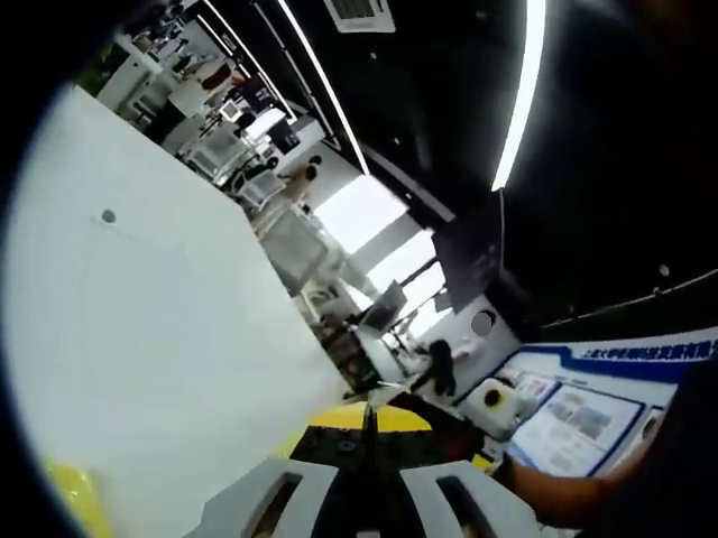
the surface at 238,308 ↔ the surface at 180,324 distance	20.2 cm
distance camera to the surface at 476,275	101.3 cm
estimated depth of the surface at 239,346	41.6 cm
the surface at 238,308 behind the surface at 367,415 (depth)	40.6 cm
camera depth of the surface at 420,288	449.5 cm
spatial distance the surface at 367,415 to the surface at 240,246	82.1 cm
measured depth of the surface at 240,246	73.8 cm
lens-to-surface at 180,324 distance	30.0 cm
